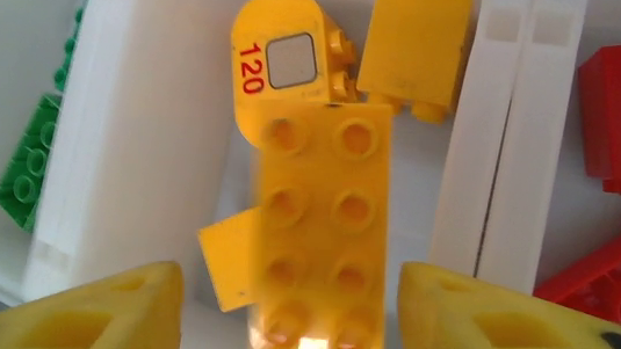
Q1. Checking alignment with the small green plastic toy brick at (20, 187): does the arm go left or right? Format: JSON
A1. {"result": "left"}

Q2. sideways + vertical offset from gripper axis to the orange-yellow brick at (324, 181)
(in centimetres) Format: JSON Positive means right and up.
A2. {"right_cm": 0.7, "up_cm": 1.3}

Q3. tcp to the orange-yellow brick at (324, 181) along the approach axis, how far
(in centimetres) Format: JSON
A3. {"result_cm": 1.7}

